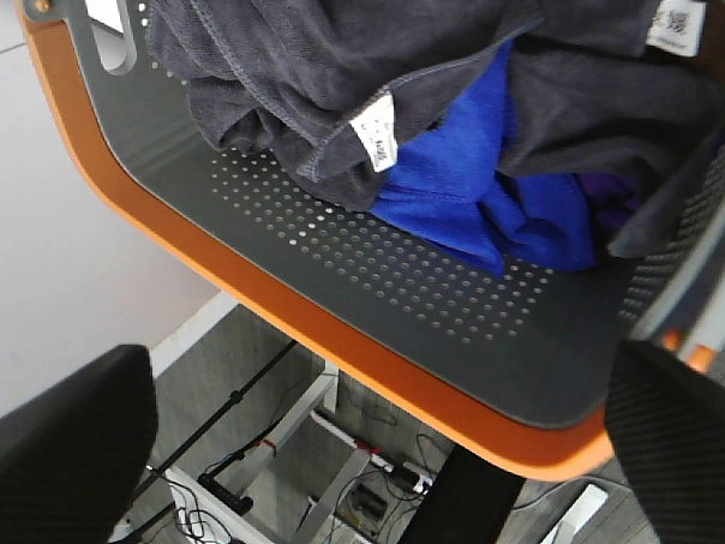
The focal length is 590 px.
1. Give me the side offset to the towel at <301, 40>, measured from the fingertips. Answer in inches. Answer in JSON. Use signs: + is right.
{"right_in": -1.6}
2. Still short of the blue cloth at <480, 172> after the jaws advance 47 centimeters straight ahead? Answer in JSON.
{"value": false}
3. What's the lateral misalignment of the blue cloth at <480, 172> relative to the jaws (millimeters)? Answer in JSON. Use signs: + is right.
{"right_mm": 59}
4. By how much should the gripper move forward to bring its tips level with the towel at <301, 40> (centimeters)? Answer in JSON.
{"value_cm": 23.4}
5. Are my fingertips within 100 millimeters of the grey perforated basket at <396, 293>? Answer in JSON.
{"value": false}
